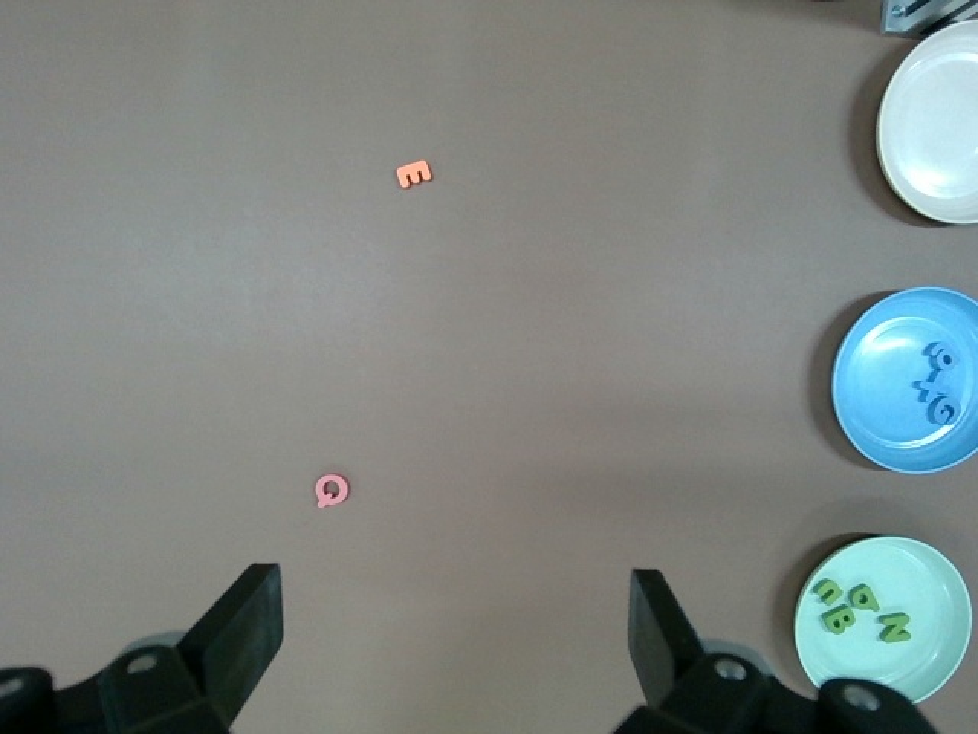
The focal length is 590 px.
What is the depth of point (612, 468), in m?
0.63
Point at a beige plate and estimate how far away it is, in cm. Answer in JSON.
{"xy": [932, 120], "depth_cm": 61.7}
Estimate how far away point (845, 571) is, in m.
0.65
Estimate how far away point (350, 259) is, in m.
0.60
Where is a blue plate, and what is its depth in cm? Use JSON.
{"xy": [911, 381], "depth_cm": 63.6}
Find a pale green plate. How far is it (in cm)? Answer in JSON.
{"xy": [884, 620], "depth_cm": 65.6}
